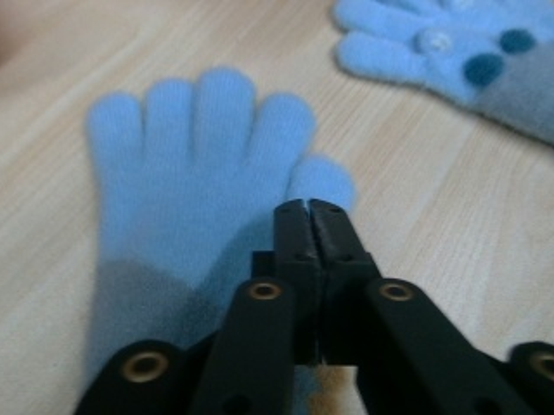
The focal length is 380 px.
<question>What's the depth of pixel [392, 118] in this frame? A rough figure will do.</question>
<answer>The image puts pixel [392, 118] at a depth of 0.14 metres.</answer>
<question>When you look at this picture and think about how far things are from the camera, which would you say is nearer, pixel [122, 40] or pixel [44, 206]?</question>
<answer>Between pixel [44, 206] and pixel [122, 40], the nearer to the camera turns out to be pixel [44, 206].</answer>
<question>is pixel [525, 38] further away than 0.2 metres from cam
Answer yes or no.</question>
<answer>no</answer>
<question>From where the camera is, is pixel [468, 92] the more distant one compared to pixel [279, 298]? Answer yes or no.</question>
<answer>yes</answer>
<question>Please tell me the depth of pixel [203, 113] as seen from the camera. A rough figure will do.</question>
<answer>Pixel [203, 113] lies at roughly 0.12 metres from the camera.</answer>
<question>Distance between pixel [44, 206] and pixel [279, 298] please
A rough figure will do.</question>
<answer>The distance separating pixel [44, 206] and pixel [279, 298] is roughly 0.09 metres.</answer>
